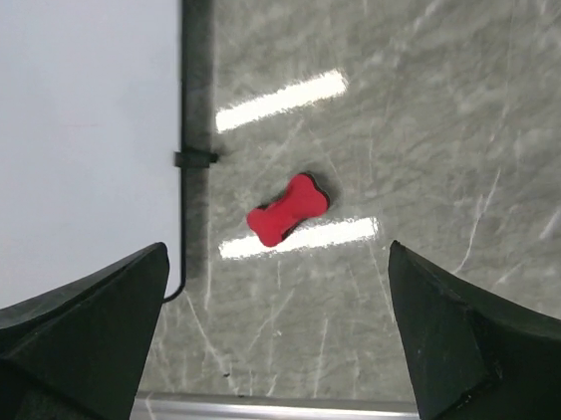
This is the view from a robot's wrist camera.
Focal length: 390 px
What's the depth of the spot at pixel <414, 229> in this frame? Roughly is fine.
31 cm
Hey, which is nearer the camera, the spot at pixel <353, 372> or the spot at pixel <543, 121>?
the spot at pixel <543, 121>
What's the z-distance of the eraser seen at <290, 210> from the camera? Roughly is fine.
32 cm
Which one is deeper in the image, the spot at pixel <197, 169> or the spot at pixel <437, 15>?
the spot at pixel <197, 169>
The spot at pixel <423, 244> — depth? Roughly is fine.
31 cm
